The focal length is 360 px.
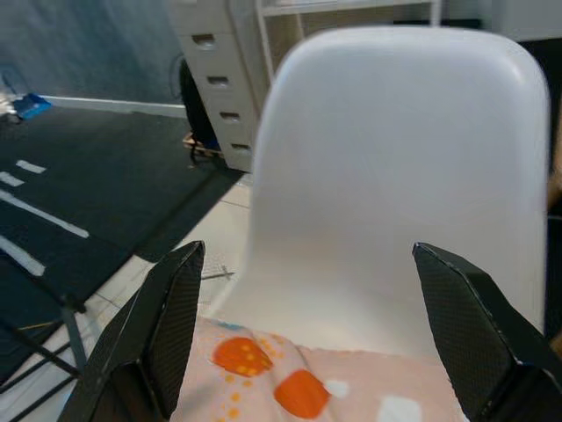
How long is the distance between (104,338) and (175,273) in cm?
1.9

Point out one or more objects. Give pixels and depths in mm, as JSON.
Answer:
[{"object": "pillow", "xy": [299, 387], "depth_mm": 360}]

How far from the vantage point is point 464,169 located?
0.880ft

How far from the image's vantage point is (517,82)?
237mm

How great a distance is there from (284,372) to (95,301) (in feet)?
3.489

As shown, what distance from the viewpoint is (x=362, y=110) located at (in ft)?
0.969

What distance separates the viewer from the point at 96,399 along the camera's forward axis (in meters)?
0.060

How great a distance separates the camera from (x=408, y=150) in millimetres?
287

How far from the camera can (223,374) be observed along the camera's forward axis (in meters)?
0.395

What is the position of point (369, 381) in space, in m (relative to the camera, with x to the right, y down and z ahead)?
(0.087, 0.169, 0.348)

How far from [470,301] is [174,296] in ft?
0.215

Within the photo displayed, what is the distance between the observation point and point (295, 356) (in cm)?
40.6

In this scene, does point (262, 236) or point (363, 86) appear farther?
point (262, 236)

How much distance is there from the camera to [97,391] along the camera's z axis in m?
0.061

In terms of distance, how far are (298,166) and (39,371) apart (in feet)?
3.729

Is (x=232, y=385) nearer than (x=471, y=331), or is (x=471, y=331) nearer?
(x=471, y=331)

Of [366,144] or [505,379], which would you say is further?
[366,144]

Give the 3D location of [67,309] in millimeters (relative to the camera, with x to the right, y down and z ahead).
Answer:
(-721, 339, 1203)
